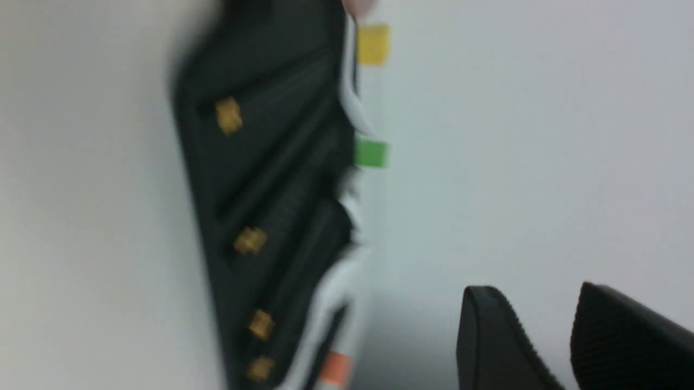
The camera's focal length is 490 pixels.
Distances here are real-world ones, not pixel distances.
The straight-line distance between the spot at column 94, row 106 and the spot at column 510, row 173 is 61 centimetres.
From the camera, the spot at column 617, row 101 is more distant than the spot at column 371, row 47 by 8 centimetres.
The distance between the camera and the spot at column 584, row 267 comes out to 74 centimetres.
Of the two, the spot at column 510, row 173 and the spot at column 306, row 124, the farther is the spot at column 510, row 173.
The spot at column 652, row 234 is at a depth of 69 centimetres.
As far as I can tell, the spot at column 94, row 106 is 19 centimetres from the camera.
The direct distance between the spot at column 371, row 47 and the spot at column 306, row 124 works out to 17 centimetres.
